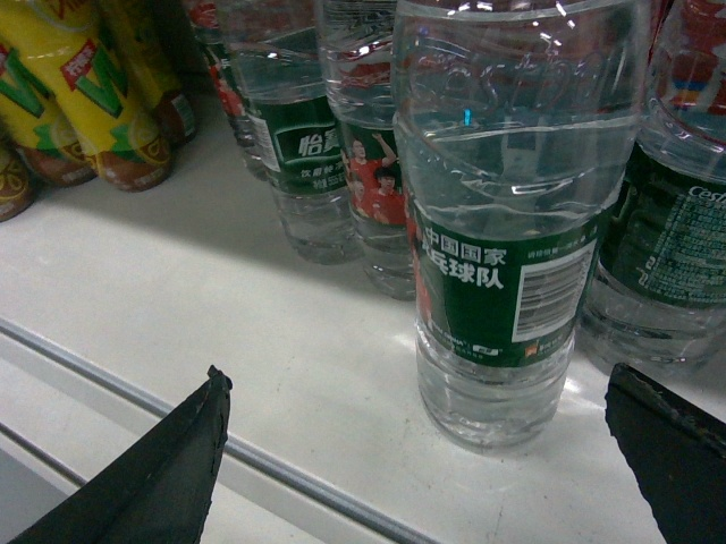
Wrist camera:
Determine whether point (672, 221) is positioned at a distance of less than 0.083 meters from the camera. Answer yes or no.
no
Please estimate how far point (209, 351) lies from point (146, 232). No need to be exact. Reply in plain English.
roughly 0.14 meters
What distance is point (209, 351) from the camera at? No need to be exact. Reply in plain English.
It's roughly 0.26 meters from the lens.
Check if point (285, 221) is closer to camera than point (121, 25). Answer yes or no.
yes
How far apart are point (504, 82) and point (285, 221) in real space, point to point? No need to be exact. Reply in plain English.
About 0.21 meters.
